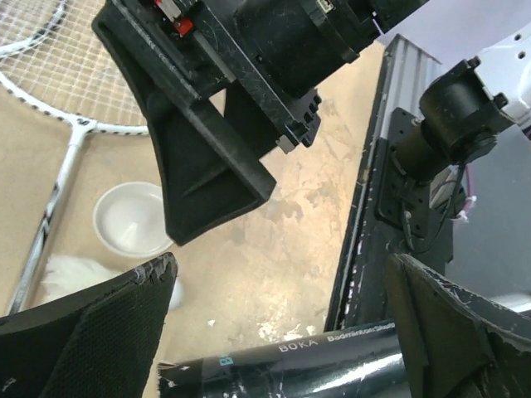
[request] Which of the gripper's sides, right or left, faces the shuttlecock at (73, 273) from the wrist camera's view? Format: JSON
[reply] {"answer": "left"}
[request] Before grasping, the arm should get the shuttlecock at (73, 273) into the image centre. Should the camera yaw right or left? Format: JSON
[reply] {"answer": "left"}
